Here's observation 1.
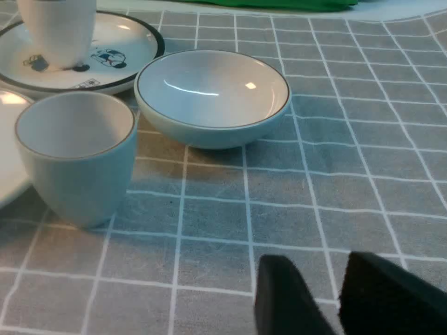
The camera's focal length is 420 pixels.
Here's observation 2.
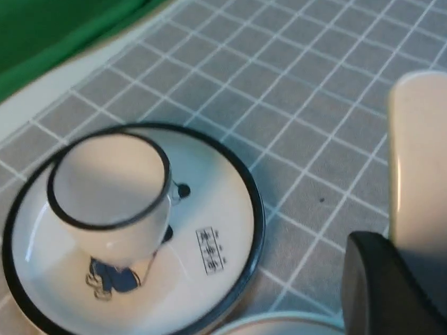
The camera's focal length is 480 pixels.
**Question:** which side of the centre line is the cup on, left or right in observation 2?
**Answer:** left

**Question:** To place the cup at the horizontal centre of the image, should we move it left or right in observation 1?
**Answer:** right

